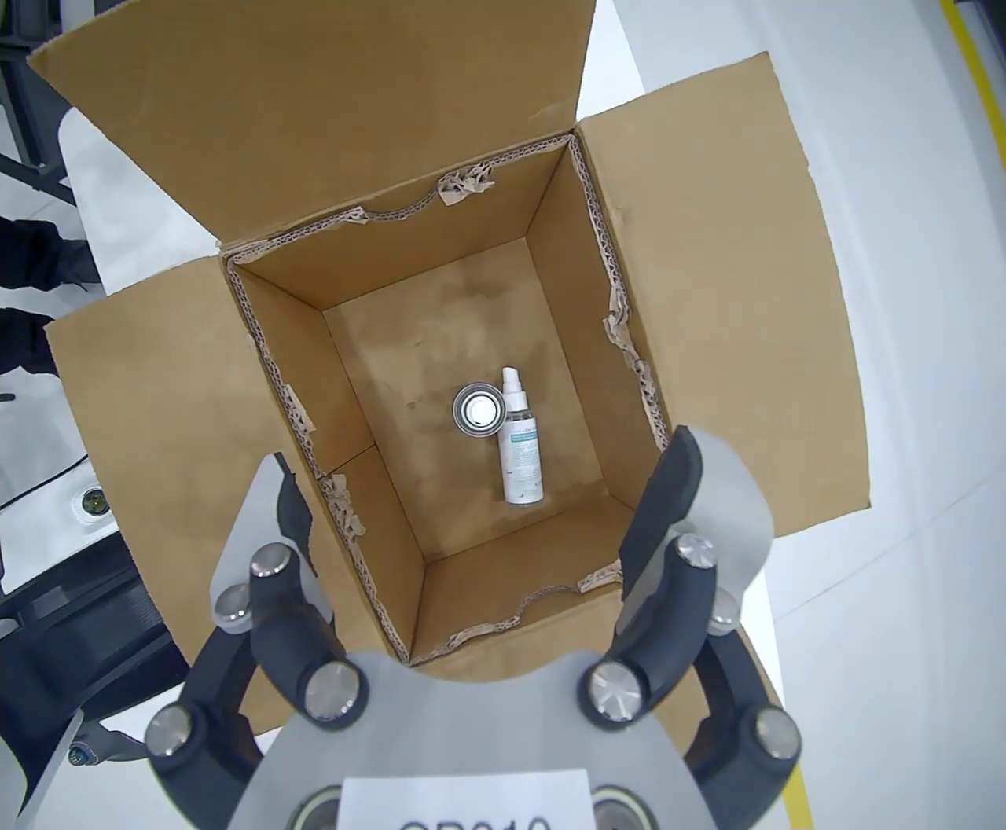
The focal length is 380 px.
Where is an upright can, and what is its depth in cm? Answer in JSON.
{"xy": [477, 410], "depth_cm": 36.0}
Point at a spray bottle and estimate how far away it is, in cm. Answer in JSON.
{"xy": [522, 453], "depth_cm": 36.3}
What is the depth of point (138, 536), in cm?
22.6
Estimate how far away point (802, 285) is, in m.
0.23
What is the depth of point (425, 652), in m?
0.27
